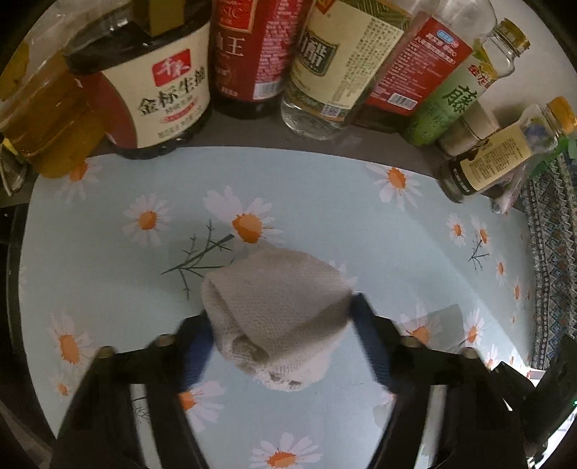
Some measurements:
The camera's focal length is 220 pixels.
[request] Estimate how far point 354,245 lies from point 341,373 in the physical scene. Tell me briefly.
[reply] Close to 10.1 centimeters.
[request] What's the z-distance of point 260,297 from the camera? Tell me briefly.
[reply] About 9.2 centimeters.
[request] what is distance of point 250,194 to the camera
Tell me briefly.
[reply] Roughly 15.8 centimeters.
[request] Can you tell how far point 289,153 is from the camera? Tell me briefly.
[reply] About 17.3 centimeters.
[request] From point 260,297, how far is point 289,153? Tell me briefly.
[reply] Somewhere around 12.6 centimeters.
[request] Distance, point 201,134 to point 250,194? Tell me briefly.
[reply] That's roughly 7.1 centimeters.
